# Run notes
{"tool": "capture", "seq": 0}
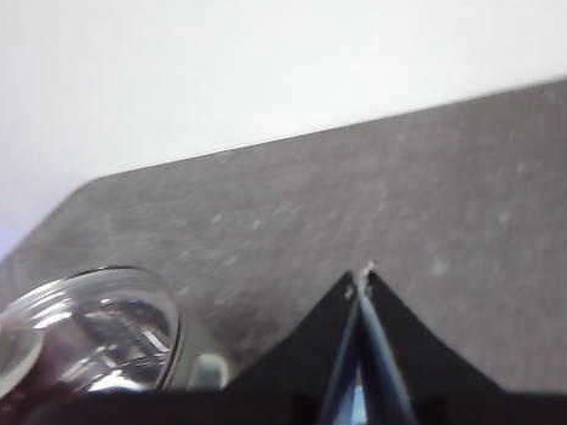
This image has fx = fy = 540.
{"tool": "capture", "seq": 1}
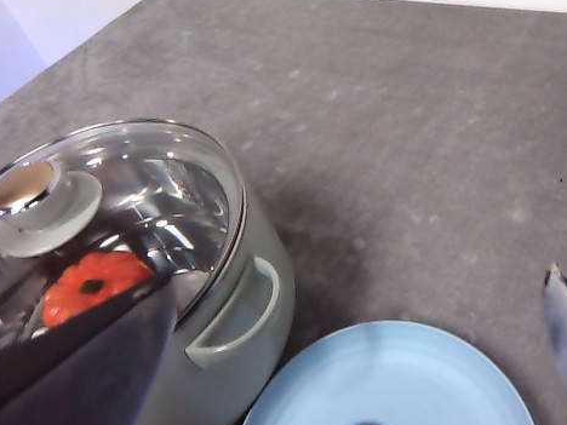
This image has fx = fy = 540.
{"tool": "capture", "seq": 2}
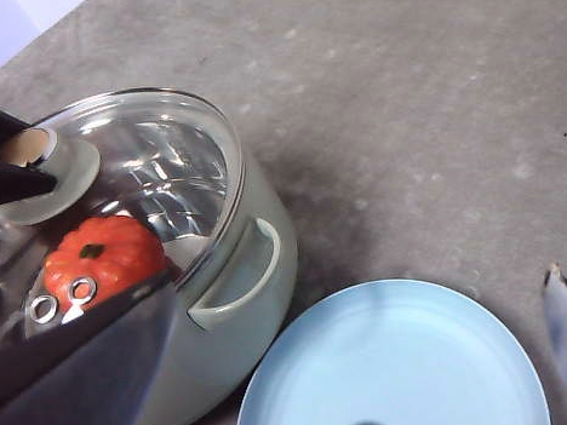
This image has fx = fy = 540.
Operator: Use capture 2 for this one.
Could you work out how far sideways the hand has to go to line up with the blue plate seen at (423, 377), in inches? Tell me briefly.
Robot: About 1.8 inches right.
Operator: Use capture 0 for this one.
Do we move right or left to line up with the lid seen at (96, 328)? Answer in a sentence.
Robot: It's left for the lid seen at (96, 328).
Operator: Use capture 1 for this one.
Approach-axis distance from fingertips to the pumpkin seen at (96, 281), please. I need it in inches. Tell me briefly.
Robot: 8.5 inches more.
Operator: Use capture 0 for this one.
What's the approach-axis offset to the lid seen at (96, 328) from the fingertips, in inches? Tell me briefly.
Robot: Around 10.9 inches forward.
